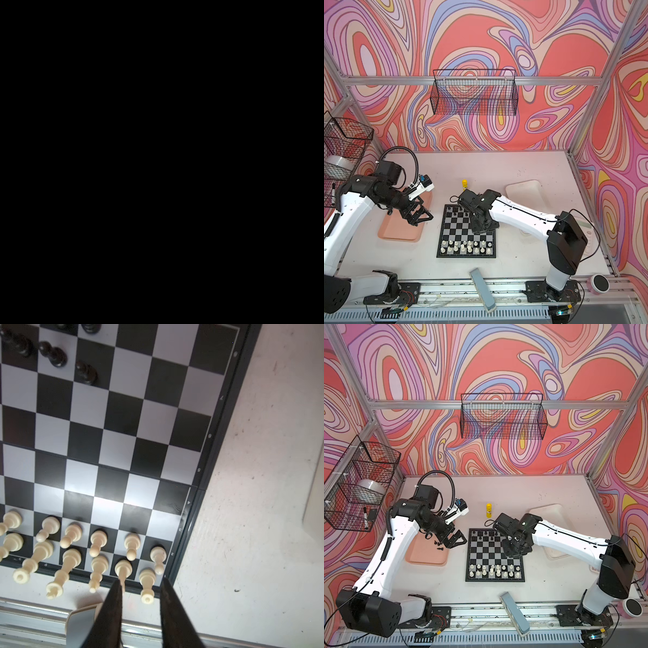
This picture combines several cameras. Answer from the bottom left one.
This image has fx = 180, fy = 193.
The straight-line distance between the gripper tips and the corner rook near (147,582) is 0.096 meters.
